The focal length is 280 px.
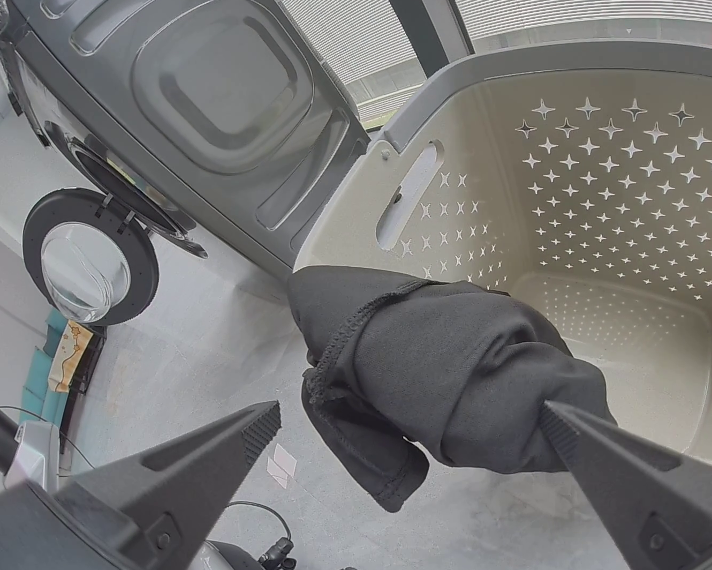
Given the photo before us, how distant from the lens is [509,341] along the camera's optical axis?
0.098 metres

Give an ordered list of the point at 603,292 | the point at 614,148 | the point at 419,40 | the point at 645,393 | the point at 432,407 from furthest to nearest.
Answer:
the point at 419,40 → the point at 603,292 → the point at 645,393 → the point at 614,148 → the point at 432,407

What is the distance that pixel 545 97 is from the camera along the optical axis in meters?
0.170

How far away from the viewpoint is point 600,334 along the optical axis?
0.990ft

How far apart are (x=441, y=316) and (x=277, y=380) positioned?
0.631 m

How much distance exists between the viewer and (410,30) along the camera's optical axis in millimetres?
425

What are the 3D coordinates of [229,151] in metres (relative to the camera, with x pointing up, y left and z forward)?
(0.196, 0.196, 0.381)

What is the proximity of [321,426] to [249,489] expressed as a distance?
2.047 ft

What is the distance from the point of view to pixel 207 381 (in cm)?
84.4

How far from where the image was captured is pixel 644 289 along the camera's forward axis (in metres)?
0.268

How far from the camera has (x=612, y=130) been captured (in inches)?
5.96

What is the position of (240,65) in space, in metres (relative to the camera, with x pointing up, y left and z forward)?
(0.341, 0.197, 0.355)

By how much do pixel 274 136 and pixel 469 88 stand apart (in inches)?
13.33

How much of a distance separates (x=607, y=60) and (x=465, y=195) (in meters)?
0.180

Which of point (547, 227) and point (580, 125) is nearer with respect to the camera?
point (580, 125)

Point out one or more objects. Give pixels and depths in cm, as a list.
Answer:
- black garment [444, 368]: 9.4 cm

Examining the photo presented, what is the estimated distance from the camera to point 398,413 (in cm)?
9.8

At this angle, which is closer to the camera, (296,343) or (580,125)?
(580,125)
